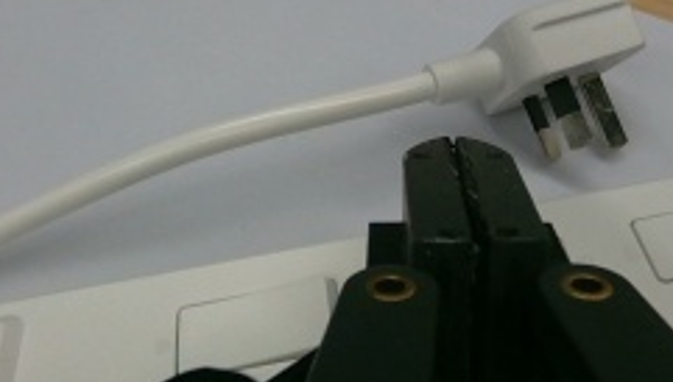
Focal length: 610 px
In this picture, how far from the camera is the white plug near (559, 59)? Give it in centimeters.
13.2
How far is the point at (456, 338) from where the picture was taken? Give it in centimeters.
7.8
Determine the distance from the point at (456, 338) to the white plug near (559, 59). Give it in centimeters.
8.1
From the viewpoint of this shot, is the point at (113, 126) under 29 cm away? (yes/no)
yes
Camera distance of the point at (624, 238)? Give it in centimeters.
11.2
